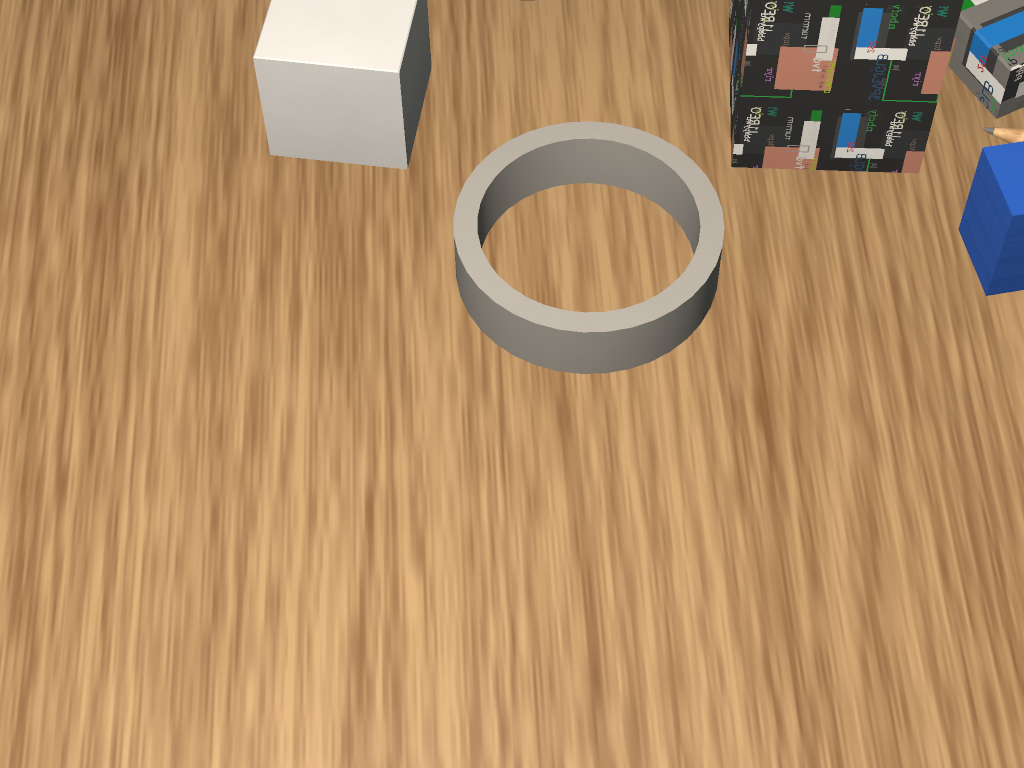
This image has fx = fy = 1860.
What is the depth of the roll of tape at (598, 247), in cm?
62.7
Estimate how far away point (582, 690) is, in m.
0.564
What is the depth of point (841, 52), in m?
0.628
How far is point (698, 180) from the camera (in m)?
0.645
